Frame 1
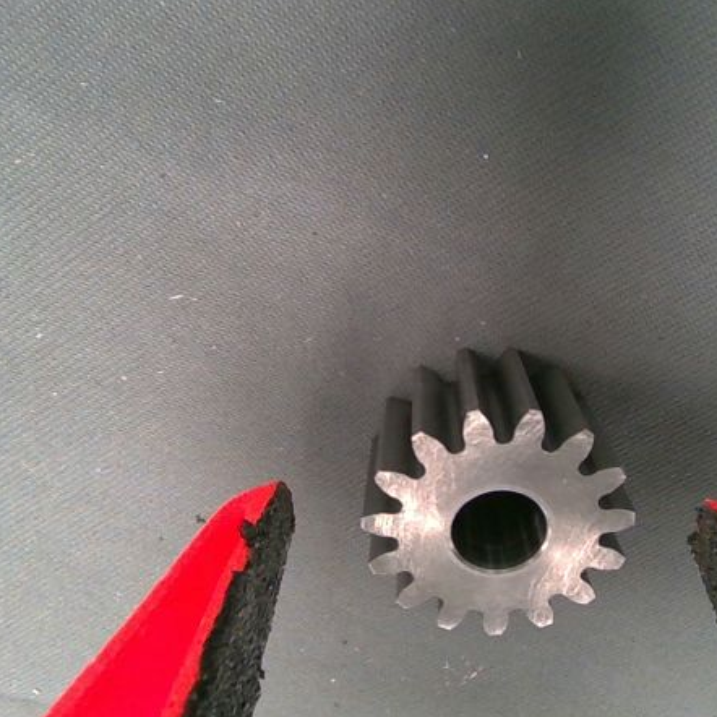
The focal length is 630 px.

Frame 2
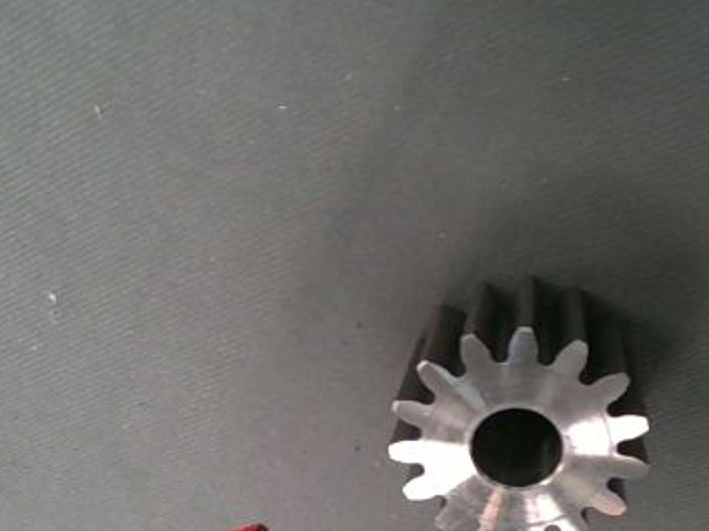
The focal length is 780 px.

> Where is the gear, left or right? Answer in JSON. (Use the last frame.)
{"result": "right"}
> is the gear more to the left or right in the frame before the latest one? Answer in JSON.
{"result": "right"}
